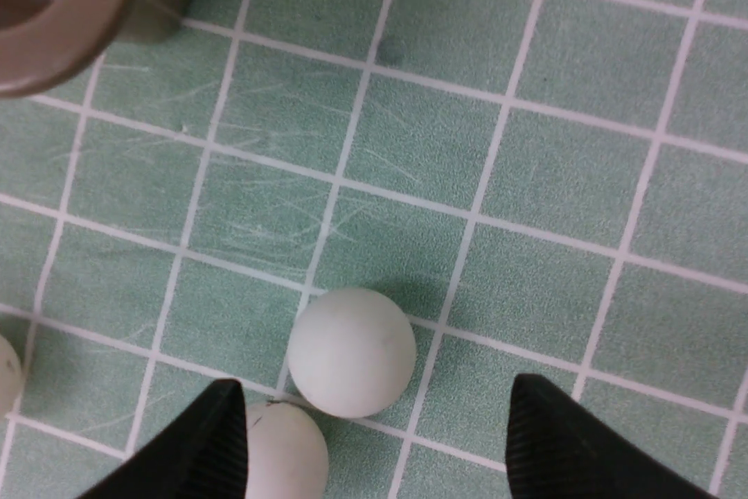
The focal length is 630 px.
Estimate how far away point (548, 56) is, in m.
0.208
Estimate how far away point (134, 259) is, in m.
0.230
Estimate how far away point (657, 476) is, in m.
0.080
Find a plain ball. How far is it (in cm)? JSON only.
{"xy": [350, 344], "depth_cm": 18.4}
